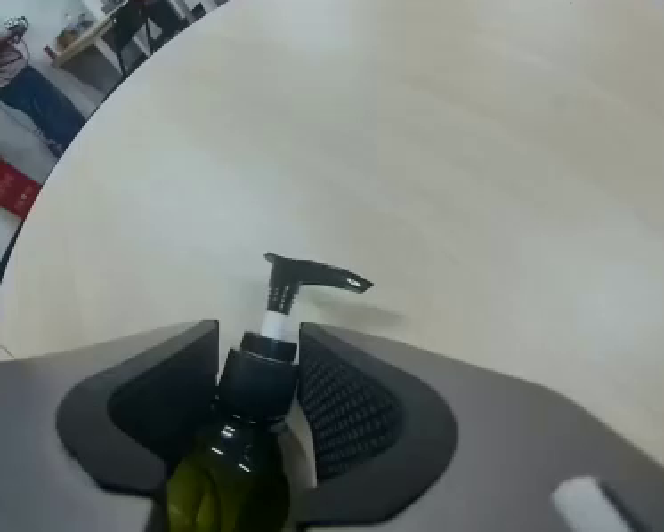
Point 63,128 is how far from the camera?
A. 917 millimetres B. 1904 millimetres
A
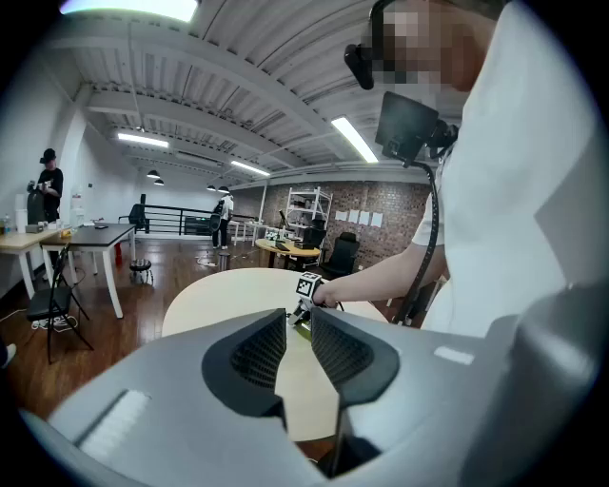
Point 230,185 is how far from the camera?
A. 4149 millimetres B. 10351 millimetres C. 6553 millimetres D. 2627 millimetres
A
